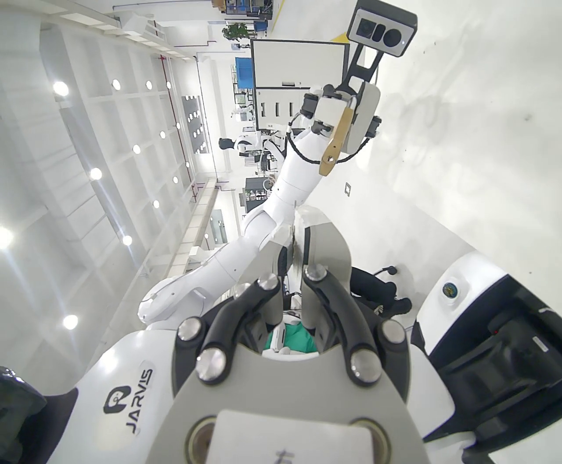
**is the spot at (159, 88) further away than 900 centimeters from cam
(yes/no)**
No

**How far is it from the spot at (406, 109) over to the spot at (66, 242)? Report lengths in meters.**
4.268 meters

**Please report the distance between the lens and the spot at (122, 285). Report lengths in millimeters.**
3689 millimeters

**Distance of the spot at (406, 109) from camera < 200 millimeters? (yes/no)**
No

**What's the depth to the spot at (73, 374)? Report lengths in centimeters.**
259.7 centimeters

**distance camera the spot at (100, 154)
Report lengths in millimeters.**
3346 millimeters

